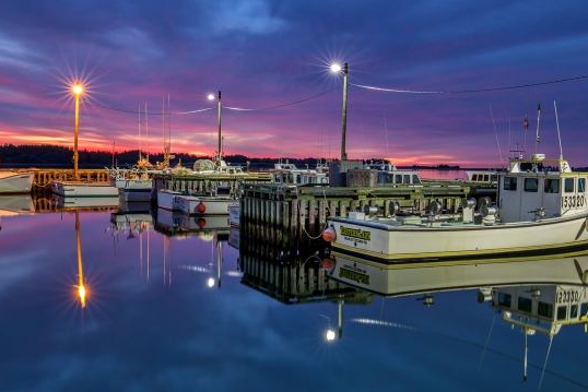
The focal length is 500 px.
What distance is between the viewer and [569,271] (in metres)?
16.7

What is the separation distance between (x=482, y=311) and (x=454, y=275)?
10.8ft

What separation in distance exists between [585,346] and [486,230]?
23.1 ft

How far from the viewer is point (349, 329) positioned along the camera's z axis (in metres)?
11.1

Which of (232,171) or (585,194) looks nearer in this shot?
(585,194)

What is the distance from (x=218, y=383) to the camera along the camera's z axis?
8111 mm

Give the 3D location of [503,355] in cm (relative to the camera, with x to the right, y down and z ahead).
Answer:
(397, 303, 953)

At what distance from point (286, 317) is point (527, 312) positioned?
19.3 ft

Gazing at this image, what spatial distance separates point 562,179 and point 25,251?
70.3 feet

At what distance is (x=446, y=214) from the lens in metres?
20.5

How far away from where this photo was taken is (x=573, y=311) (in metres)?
12.5

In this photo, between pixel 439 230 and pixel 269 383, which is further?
pixel 439 230

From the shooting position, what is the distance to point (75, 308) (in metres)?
12.6

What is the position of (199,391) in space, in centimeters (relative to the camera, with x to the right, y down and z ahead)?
(-147, 304, 782)

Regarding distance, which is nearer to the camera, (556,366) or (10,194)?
(556,366)

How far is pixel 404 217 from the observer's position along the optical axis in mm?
18903

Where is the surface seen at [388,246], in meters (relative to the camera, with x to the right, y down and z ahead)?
(3.02, 1.61, 16.05)

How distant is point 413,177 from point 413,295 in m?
14.3

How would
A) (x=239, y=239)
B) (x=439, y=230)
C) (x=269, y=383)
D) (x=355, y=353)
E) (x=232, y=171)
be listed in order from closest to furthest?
(x=269, y=383) < (x=355, y=353) < (x=439, y=230) < (x=239, y=239) < (x=232, y=171)

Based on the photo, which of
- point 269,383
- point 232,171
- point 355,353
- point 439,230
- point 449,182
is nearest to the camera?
point 269,383

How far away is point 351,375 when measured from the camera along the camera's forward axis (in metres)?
8.58

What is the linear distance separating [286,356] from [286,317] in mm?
2636

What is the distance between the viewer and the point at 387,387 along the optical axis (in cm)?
810
